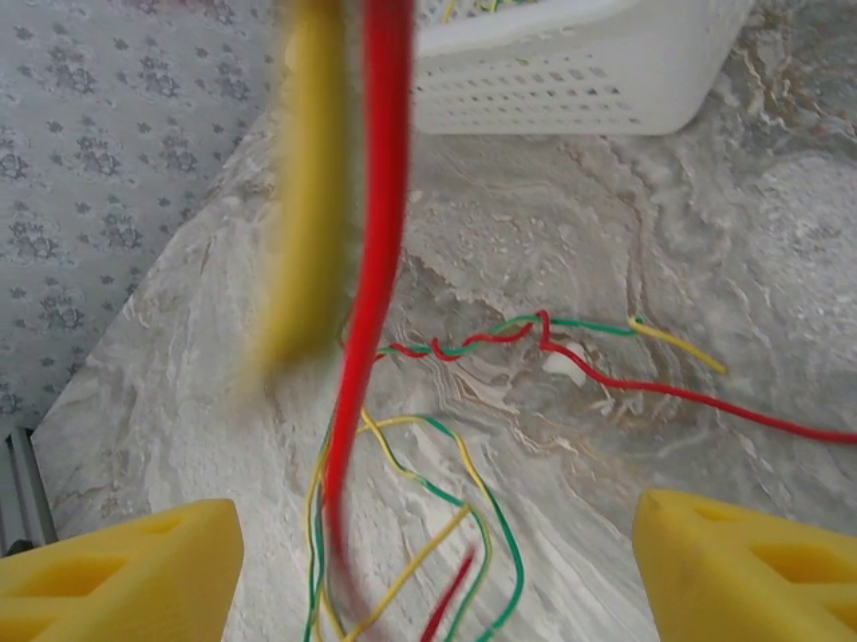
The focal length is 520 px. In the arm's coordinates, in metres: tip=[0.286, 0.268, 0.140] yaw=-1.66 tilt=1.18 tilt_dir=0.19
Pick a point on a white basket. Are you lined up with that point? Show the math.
White basket: pixel (552, 66)
Going straight down, the gripper lands at: (637, 608)
Offset right in the picture: about 0.036 m, ignoring height (the point only appears left of the landing spot because of the viewpoint)
Offset up in the picture: about 0.193 m
Picture right, in the arm's axes = (cos(yaw), sin(yaw)) = (cos(-1.66), sin(-1.66)) = (-0.089, -0.996)
Picture up, in the arm's axes = (-sin(yaw), cos(yaw)) = (0.996, -0.089)
Move = offset right * picture right + offset up * picture up = 0.036 * (-0.089, -0.996) + 0.193 * (0.996, -0.089) = (0.189, -0.053) m
Target = tip + move = (0.286, 0.268) + (0.189, -0.053) = (0.475, 0.215) m
Distance to move = sqrt(0.189^2 + (-0.053)^2) = 0.196 m
Lined up (within 0.02 m)? 0.196 >= 0.02, so no
